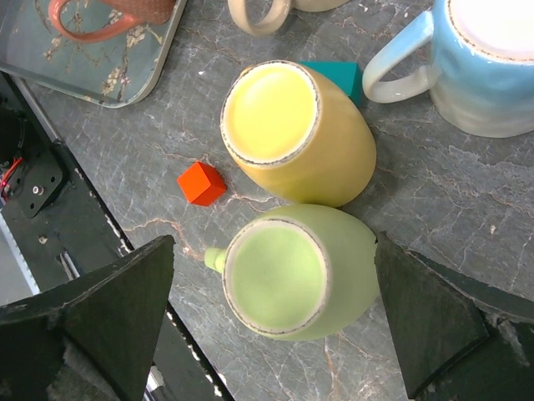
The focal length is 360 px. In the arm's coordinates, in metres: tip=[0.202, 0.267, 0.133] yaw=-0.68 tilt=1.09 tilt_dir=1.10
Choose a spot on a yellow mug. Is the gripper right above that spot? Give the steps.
Yellow mug: pixel (295, 131)
Going straight down, the gripper lands at: (292, 244)
Gap right in the picture ≈ 0.002 m
Gap up in the picture ≈ 0.055 m
Picture right, in the arm's axes = (cos(yaw), sin(yaw)) = (cos(-0.68), sin(-0.68)) = (0.778, -0.629)
Picture up, in the arm's axes = (-sin(yaw), cos(yaw)) = (0.629, 0.778)
Move = gap right × picture right + gap up × picture up = 0.002 × (0.778, -0.629) + 0.055 × (0.629, 0.778) = (0.036, 0.042) m
Goal = tip + move = (0.202, 0.267) + (0.036, 0.042) = (0.238, 0.309) m
Length of the move = √(0.036² + 0.042²) = 0.055 m
Lined up (within 0.02 m)? 0.055 ≥ 0.02, so no
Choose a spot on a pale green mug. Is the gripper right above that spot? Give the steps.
Pale green mug: pixel (295, 265)
Going straight down, the gripper lands at: (292, 244)
Gap right in the picture ≈ 0.001 m
Gap up in the picture ≈ -0.009 m
Picture right, in the arm's axes = (cos(yaw), sin(yaw)) = (cos(-0.68), sin(-0.68)) = (0.778, -0.629)
Picture up, in the arm's axes = (-sin(yaw), cos(yaw)) = (0.629, 0.778)
Move = gap right × picture right + gap up × picture up = 0.001 × (0.778, -0.629) + (-0.009) × (0.629, 0.778) = (-0.005, -0.008) m
Goal = tip + move = (0.202, 0.267) + (-0.005, -0.008) = (0.197, 0.259) m
Length of the move = √((-0.005)² + (-0.008)²) = 0.009 m
Lined up (within 0.02 m)? 0.009 < 0.02, so yes
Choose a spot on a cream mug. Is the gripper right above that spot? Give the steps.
Cream mug: pixel (270, 22)
Going straight down, the gripper lands at: (292, 244)
Gap right in the picture ≈ -0.043 m
Gap up in the picture ≈ 0.175 m
Picture right, in the arm's axes = (cos(yaw), sin(yaw)) = (cos(-0.68), sin(-0.68)) = (0.778, -0.629)
Picture up, in the arm's axes = (-sin(yaw), cos(yaw)) = (0.629, 0.778)
Move = gap right × picture right + gap up × picture up = -0.043 × (0.778, -0.629) + 0.175 × (0.629, 0.778) = (0.077, 0.163) m
Goal = tip + move = (0.202, 0.267) + (0.077, 0.163) = (0.279, 0.430) m
Length of the move = √(0.077² + 0.163²) = 0.180 m
Lined up (within 0.02 m)? 0.180 ≥ 0.02, so no
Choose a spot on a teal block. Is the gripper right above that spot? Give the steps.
Teal block: pixel (342, 71)
Going straight down, the gripper lands at: (292, 244)
Gap right in the picture ≈ 0.012 m
Gap up in the picture ≈ 0.123 m
Picture right, in the arm's axes = (cos(yaw), sin(yaw)) = (cos(-0.68), sin(-0.68)) = (0.778, -0.629)
Picture up, in the arm's axes = (-sin(yaw), cos(yaw)) = (0.629, 0.778)
Move = gap right × picture right + gap up × picture up = 0.012 × (0.778, -0.629) + 0.123 × (0.629, 0.778) = (0.087, 0.088) m
Goal = tip + move = (0.202, 0.267) + (0.087, 0.088) = (0.289, 0.355) m
Length of the move = √(0.087² + 0.088²) = 0.124 m
Lined up (within 0.02 m)? 0.124 ≥ 0.02, so no
